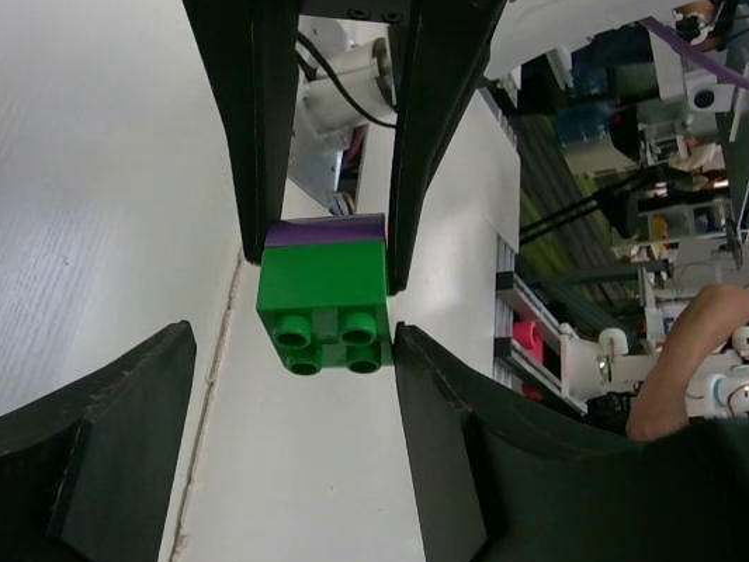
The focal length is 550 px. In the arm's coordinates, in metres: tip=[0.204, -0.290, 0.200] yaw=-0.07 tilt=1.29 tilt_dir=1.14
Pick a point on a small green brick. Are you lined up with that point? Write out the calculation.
Small green brick: at (325, 291)
Going straight down, the gripper lands at: (291, 336)
Offset right in the picture ≈ -0.011 m (measured parallel to the ground, though from here the point appears right of the landing spot)
Offset up in the picture ≈ 0.008 m
Picture right, in the arm's axes = (cos(yaw), sin(yaw)) = (cos(-0.07), sin(-0.07)) = (0.998, -0.070)
Picture up, in the arm's axes = (-sin(yaw), cos(yaw)) = (0.070, 0.998)
Move = offset right · picture right + offset up · picture up = -0.011 · (0.998, -0.070) + 0.008 · (0.070, 0.998) = (-0.010, 0.009) m
Goal = tip + move = (0.204, -0.290) + (-0.010, 0.009) = (0.194, -0.281) m
Distance to move = √((-0.010)² + 0.009²) = 0.013 m
Lined up (within 0.02 m)? 0.013 < 0.02, so yes
